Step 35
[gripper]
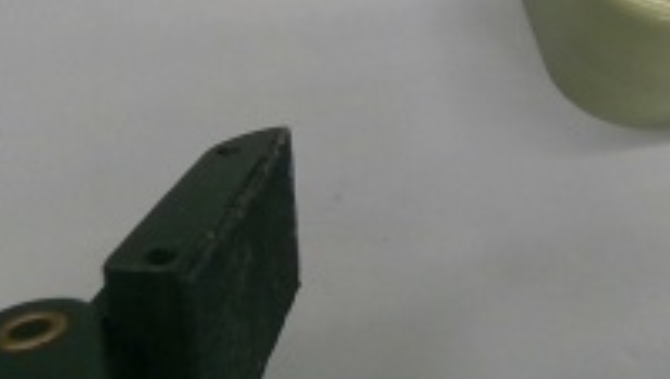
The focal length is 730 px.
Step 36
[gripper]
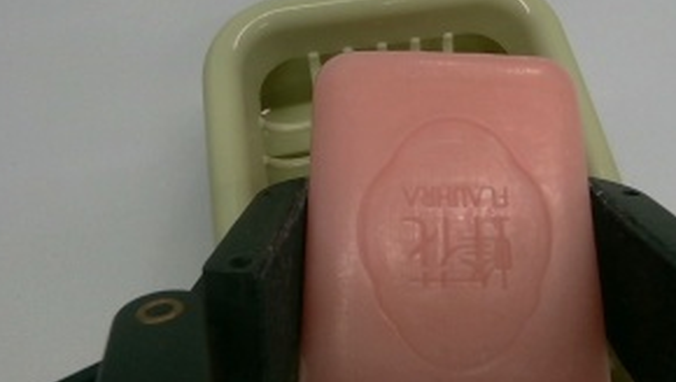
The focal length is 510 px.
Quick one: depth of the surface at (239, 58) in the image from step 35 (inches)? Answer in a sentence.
Relative to the camera, the surface at (239, 58) in the image from step 35 sits at a depth of 6.9 in.
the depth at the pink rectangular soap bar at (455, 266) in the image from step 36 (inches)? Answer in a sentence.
The pink rectangular soap bar at (455, 266) in the image from step 36 has a depth from the camera of 3.0 in.
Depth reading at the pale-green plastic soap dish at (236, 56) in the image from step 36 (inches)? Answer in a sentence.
The camera is separated from the pale-green plastic soap dish at (236, 56) in the image from step 36 by 4.6 in.
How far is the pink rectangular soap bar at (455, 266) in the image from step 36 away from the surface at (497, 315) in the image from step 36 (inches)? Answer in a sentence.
The real-world distance between the pink rectangular soap bar at (455, 266) in the image from step 36 and the surface at (497, 315) in the image from step 36 is approximately 0.4 in.
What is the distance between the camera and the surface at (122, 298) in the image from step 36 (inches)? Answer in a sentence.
Looking through the camera, the surface at (122, 298) in the image from step 36 is about 5.2 in away.
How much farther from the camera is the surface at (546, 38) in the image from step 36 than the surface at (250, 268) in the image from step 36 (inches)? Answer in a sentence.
Relative to the surface at (250, 268) in the image from step 36, the surface at (546, 38) in the image from step 36 is further back by 1.9 in.
